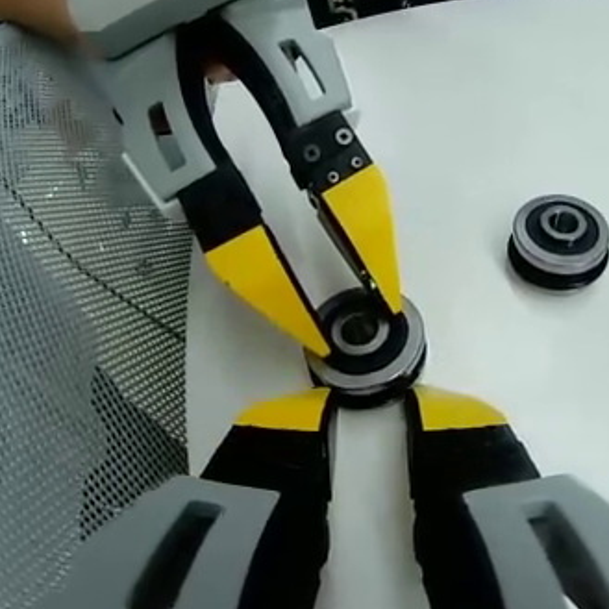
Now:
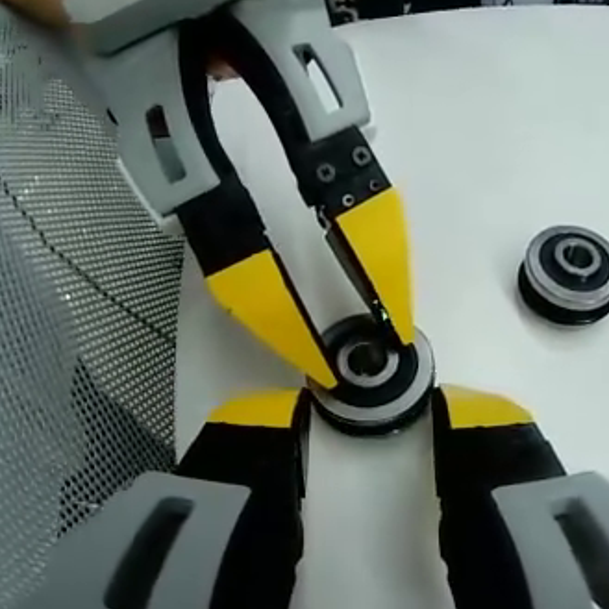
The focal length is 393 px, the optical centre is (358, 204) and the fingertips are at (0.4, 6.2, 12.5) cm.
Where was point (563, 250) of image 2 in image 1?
[549, 218]
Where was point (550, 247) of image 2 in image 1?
[536, 215]
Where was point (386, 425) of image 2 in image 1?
[379, 393]
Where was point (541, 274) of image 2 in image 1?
[528, 242]
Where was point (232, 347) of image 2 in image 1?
[237, 332]
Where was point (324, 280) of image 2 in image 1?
[321, 259]
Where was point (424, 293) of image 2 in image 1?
[411, 263]
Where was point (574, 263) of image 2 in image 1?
[561, 230]
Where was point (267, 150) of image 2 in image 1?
[266, 148]
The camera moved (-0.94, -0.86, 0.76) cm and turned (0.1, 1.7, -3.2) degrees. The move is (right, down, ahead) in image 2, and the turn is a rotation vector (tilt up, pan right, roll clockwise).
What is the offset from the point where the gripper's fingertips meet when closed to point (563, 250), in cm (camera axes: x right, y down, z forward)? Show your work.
Match in image 1: (549, 218)
Lens distortion: too large to triangulate
Depth ≈ 13.7 cm
Right of the camera ≈ 7.9 cm
Down from the camera ≈ 1.8 cm
From the fingertips = (right, down, depth) − fingertips = (7.9, 1.8, 13.7) − (0.4, 6.2, 12.5) = (7.5, -4.4, 1.2) cm
Would the fingertips close on that exact spot? no
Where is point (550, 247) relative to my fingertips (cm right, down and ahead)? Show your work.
Match in image 1: (536, 215)
Lens distortion: too large to triangulate
Depth ≈ 14.3 cm
Right of the camera ≈ 7.6 cm
Down from the camera ≈ 1.7 cm
From the fingertips = (right, down, depth) − fingertips = (7.6, 1.7, 14.3) − (0.4, 6.2, 12.5) = (7.2, -4.5, 1.8) cm
Would the fingertips close on that exact spot? no
